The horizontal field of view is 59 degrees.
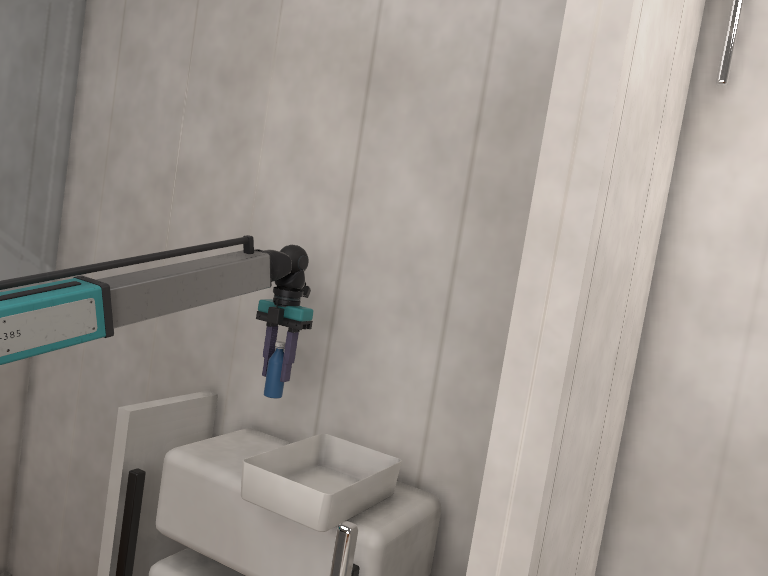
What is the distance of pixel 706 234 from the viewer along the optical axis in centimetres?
129.5

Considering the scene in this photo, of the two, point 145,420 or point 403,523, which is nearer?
point 403,523

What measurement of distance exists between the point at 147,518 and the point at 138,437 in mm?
235

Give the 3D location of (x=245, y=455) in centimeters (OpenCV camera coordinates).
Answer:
(-32.9, 39.8, 162.6)

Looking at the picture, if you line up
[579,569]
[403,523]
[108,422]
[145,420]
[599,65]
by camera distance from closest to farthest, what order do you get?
[599,65]
[579,569]
[403,523]
[145,420]
[108,422]

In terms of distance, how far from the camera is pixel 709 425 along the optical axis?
1.293m

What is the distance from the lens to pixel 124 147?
6.787 ft

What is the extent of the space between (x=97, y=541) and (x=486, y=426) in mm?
1365

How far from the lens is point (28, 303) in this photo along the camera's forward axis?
1.071 m

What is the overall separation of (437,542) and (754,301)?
2.778ft

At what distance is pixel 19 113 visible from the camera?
6.666 feet

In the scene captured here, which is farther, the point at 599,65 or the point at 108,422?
the point at 108,422

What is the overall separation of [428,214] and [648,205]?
0.545 meters

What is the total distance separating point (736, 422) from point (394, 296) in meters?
0.755

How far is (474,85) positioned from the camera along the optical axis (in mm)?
1522

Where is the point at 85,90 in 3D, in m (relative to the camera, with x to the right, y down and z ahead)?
(-0.939, -0.621, 2.155)

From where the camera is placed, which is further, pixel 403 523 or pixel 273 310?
pixel 273 310

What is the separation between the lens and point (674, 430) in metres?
1.323

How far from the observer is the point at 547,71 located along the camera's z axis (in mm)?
1442

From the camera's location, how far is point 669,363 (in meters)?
1.327

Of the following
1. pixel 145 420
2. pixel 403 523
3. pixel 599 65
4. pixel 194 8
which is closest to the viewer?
pixel 599 65

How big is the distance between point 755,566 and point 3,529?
2251 millimetres

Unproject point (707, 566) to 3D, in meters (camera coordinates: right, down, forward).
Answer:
(0.611, 0.526, 1.295)
